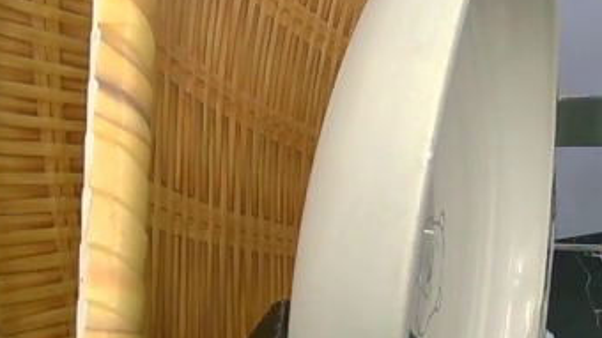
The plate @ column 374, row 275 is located 6.0 cm from the end effector's fingertips.
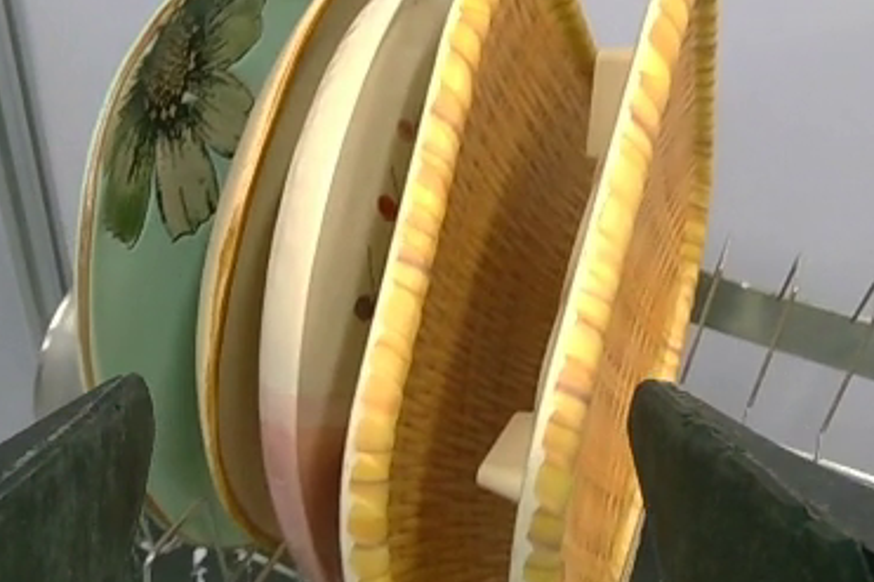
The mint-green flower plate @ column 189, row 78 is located 16.3 cm from the end effector's fingertips.
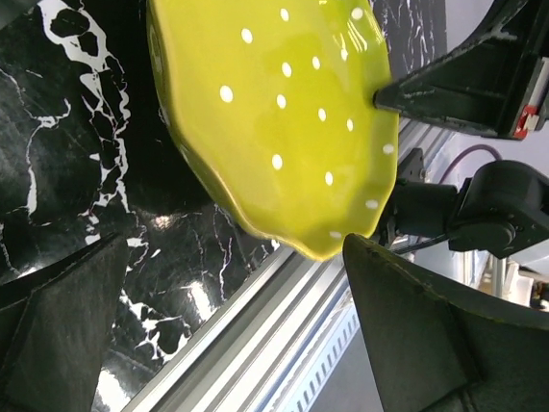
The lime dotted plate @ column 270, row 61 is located 10.6 cm from the end effector's fingertips.
